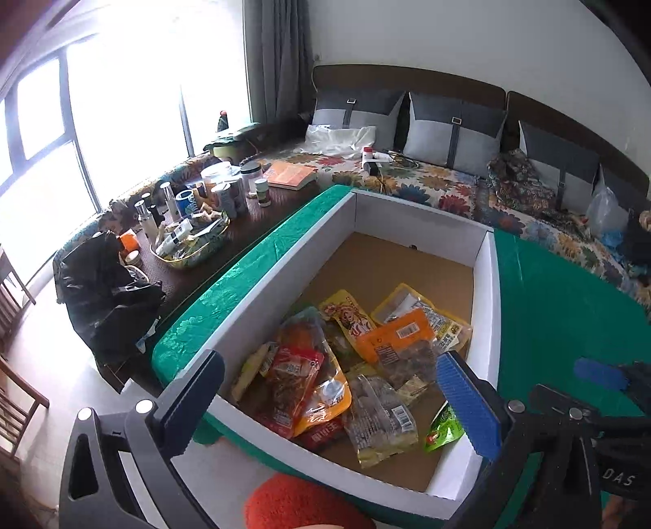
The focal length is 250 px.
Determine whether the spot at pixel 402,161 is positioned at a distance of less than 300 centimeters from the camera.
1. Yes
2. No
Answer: 1
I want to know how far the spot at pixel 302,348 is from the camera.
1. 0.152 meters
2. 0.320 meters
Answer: 2
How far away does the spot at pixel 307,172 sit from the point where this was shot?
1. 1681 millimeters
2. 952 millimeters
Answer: 2
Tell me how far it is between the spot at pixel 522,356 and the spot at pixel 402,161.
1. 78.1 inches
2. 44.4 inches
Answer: 2
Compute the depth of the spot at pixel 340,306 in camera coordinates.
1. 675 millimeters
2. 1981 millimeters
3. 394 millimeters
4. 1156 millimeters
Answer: 3
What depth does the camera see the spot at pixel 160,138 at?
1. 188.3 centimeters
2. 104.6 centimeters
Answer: 1
